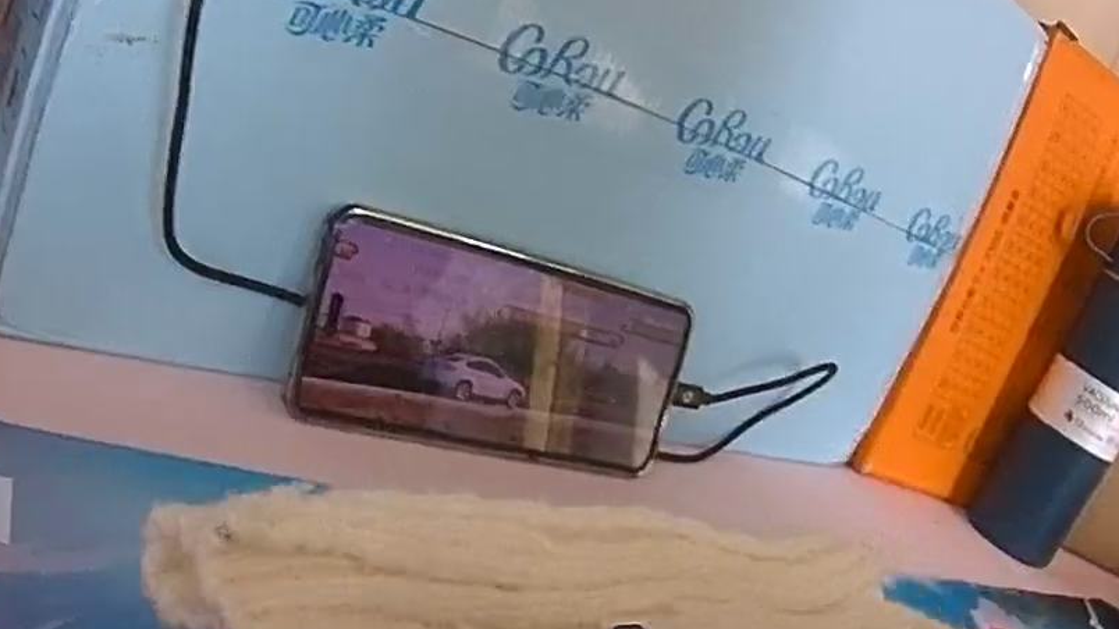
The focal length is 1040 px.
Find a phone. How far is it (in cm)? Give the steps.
Position in the image: (433, 334)
Edge pixels: (467, 447), (515, 252)
Size in pixels = √((515 - 467)² + (447 - 252)²) = 201 px
Physical size ≈ 7.5 cm
Distance = focal length × physical size / size in pixels = 1040 × 7.5 / 201 = 38.8 cm
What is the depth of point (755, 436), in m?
0.514
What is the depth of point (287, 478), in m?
0.318
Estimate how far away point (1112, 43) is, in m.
4.461
